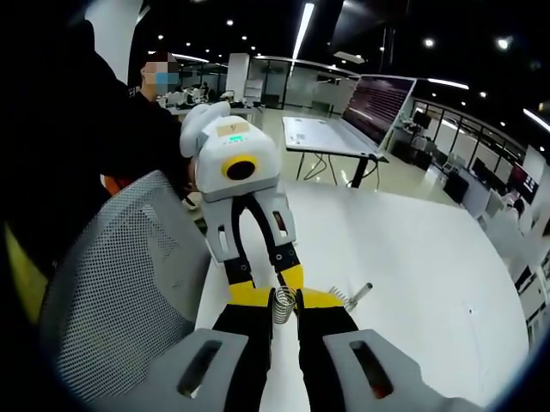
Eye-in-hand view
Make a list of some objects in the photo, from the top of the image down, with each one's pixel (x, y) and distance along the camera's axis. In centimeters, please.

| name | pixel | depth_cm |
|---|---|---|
| computer monitor | [375, 103] | 43.6 |
| white table | [249, 113] | 175.0 |
| computer monitor | [420, 118] | 320.5 |
| white table | [321, 136] | 48.6 |
| metal rod | [356, 182] | 68.6 |

